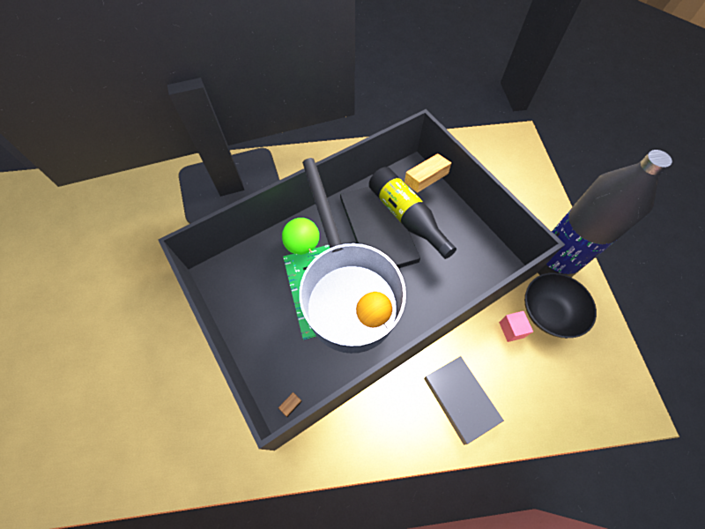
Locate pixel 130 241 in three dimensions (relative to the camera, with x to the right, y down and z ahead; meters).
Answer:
(-0.473, -0.050, 0.824)

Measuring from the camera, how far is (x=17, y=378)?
27.38 inches

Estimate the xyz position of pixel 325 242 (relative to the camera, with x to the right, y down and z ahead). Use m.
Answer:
(-0.057, -0.048, 0.819)

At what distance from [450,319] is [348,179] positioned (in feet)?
1.327

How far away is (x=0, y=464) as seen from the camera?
0.634 metres

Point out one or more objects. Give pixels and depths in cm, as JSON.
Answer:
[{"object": "bottle", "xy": [606, 212], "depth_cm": 58.3}, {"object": "block", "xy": [290, 405], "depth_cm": 65.9}]

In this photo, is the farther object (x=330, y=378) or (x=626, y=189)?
(x=330, y=378)

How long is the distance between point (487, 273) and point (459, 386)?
0.244m

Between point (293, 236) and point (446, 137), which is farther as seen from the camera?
point (446, 137)

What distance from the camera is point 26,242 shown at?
82.4 centimetres

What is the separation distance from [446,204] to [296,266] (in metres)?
0.359

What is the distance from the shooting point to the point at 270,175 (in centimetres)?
89.0

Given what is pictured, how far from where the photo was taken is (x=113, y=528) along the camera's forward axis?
4.000 ft

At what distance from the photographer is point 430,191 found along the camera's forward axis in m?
0.878

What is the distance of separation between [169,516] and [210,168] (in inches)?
44.62

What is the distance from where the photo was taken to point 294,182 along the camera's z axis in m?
0.766

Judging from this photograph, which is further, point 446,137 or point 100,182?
point 100,182

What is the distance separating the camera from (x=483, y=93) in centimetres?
211.0
